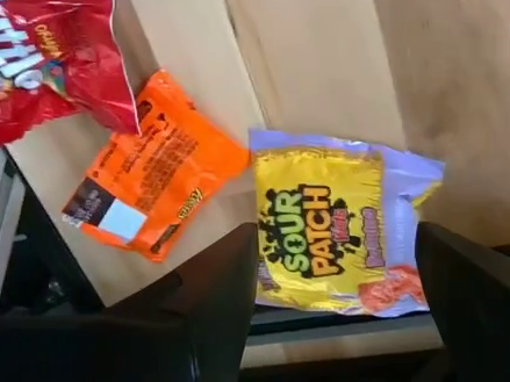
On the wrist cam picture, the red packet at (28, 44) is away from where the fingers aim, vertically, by 5 centimetres up.
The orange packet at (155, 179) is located 9 centimetres from the end effector's fingertips.
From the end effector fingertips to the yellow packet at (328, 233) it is 4 centimetres.
